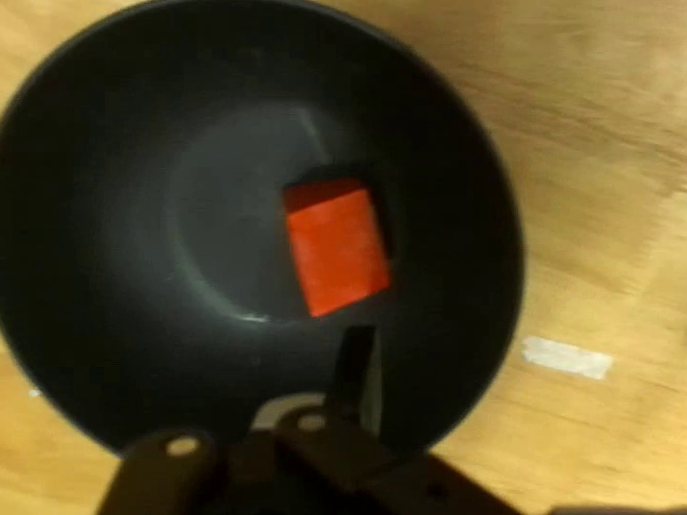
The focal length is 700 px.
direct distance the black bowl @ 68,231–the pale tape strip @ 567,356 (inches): 8
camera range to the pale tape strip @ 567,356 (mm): 314
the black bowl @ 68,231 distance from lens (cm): 26
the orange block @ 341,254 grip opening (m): 0.03
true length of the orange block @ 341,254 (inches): 2
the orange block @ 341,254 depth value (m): 0.26
